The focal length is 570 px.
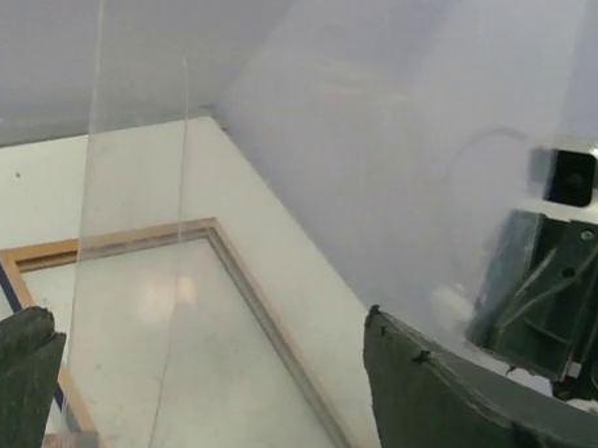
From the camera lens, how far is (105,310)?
2.003ft

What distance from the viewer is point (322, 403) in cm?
74.0

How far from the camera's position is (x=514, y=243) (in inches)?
14.51

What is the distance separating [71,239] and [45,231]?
0.109 feet

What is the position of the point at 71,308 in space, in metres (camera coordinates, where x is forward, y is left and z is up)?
(0.584, 0.245, -0.090)

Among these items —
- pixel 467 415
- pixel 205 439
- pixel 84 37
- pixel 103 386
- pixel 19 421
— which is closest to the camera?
pixel 467 415

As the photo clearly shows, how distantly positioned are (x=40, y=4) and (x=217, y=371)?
44.9 centimetres

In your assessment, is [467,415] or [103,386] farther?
[103,386]

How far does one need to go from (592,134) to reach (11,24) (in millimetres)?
739

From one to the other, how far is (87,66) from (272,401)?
1.586 feet

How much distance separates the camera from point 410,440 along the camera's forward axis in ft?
0.361

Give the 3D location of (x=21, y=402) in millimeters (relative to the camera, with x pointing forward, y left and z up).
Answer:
(115, 60, -39)

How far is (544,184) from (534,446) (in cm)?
36.4

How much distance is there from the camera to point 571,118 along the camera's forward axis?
32.69 inches

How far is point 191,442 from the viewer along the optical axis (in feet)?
1.912

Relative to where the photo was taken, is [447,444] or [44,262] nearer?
[447,444]

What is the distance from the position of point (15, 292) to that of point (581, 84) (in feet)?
2.477

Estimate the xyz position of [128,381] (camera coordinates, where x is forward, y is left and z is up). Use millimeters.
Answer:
(576, 180, -166)

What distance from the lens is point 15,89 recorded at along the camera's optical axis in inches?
25.34

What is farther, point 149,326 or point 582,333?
point 149,326

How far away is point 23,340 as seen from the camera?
0.382 ft

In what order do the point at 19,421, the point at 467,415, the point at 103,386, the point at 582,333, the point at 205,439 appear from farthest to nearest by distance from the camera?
the point at 205,439
the point at 103,386
the point at 582,333
the point at 19,421
the point at 467,415

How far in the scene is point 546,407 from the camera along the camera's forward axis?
0.086m
